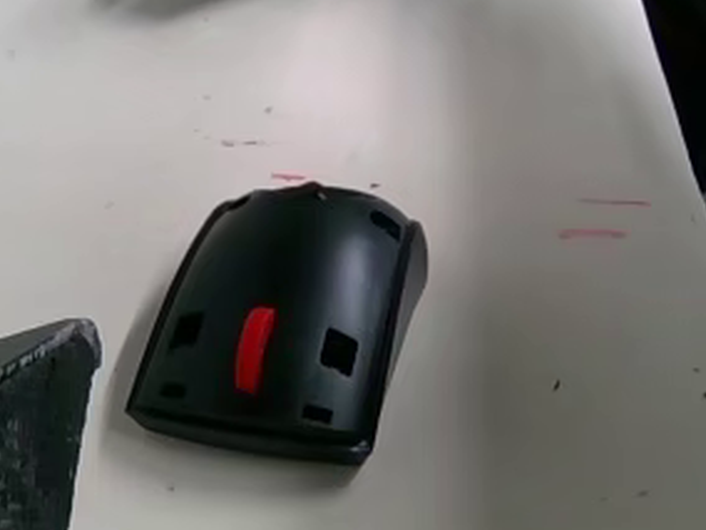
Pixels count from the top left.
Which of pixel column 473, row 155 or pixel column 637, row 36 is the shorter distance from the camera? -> pixel column 473, row 155
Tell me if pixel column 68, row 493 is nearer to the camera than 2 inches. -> no
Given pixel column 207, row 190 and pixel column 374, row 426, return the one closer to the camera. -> pixel column 374, row 426
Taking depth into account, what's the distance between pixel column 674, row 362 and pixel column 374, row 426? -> 3.3 inches
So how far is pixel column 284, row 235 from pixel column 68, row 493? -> 6.1 inches
